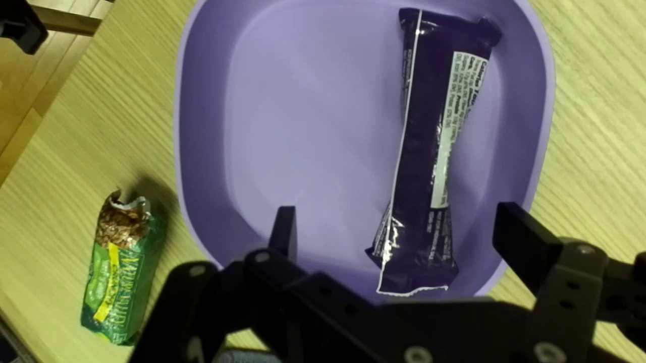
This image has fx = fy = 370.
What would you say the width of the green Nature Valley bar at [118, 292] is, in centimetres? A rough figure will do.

4

